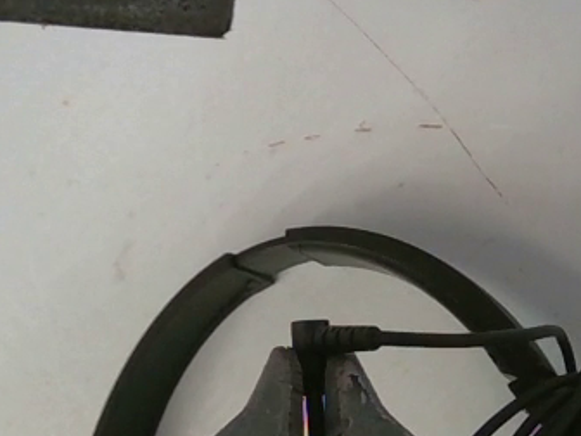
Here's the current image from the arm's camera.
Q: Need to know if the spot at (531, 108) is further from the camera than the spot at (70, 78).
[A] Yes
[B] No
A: [B] No
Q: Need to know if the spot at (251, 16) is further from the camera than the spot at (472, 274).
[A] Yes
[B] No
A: [A] Yes
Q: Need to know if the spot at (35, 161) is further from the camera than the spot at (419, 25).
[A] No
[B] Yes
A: [B] Yes
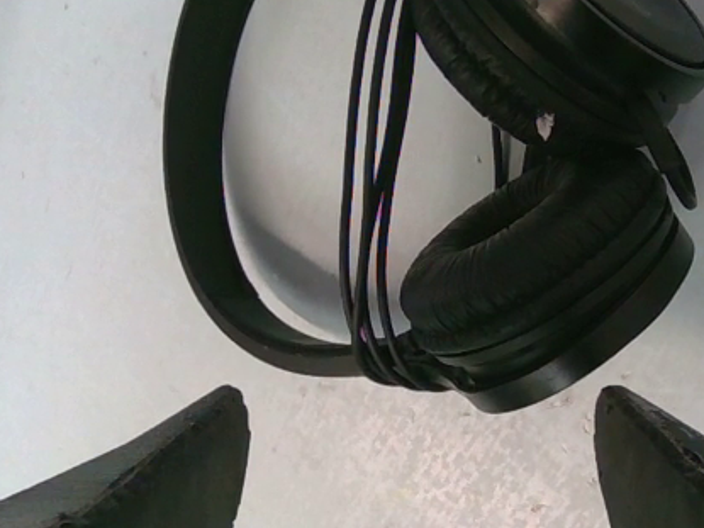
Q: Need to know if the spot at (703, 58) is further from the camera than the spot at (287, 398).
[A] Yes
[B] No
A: [B] No
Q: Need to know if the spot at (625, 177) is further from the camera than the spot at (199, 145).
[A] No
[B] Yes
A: [A] No
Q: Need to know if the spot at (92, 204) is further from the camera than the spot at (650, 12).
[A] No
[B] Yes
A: [B] Yes
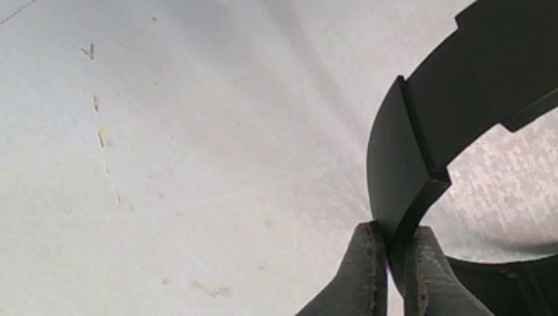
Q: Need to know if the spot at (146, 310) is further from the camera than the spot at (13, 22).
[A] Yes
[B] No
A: [A] Yes
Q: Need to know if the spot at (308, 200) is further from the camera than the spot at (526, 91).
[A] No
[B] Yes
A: [B] Yes
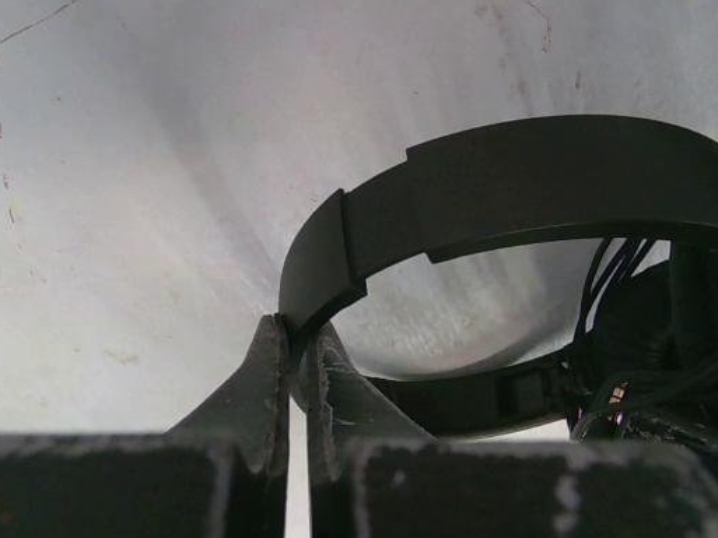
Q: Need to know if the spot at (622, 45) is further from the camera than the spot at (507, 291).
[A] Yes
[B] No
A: [B] No
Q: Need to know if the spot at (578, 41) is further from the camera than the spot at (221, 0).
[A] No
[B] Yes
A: [B] Yes
